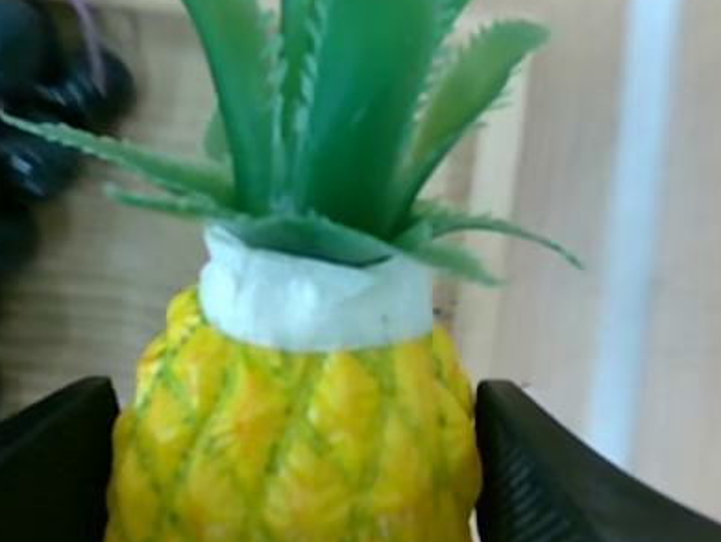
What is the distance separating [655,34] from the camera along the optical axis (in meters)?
0.178

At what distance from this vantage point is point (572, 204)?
18.2cm

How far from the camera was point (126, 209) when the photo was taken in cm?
17.8

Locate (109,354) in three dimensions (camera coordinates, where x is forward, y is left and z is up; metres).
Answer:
(0.180, 0.062, -0.020)

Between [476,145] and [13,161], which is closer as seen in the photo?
[13,161]

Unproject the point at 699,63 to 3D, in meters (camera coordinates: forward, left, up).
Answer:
(0.178, -0.087, 0.053)

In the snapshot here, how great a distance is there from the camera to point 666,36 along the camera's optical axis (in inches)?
7.00

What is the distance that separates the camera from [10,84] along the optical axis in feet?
0.469

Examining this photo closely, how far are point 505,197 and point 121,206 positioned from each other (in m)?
0.095

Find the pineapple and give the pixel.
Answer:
(296, 478)

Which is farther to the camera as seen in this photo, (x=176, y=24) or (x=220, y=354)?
(x=176, y=24)

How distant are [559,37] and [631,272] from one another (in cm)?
6.3

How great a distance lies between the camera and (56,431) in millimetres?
102

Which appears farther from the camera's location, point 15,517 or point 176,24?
point 176,24

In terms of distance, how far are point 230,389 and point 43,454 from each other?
2.7 centimetres

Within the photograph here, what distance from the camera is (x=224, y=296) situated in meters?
0.100

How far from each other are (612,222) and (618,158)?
0.055 ft

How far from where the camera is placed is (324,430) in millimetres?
93
